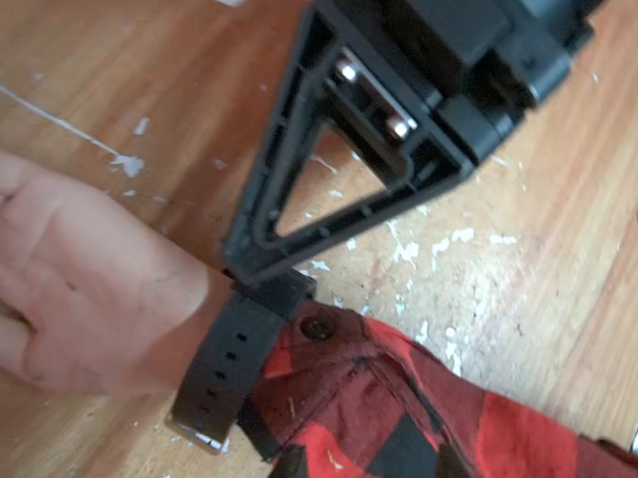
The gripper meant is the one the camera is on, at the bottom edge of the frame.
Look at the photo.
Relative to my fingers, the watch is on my left.
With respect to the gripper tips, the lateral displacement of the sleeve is 0.4 cm to the left.
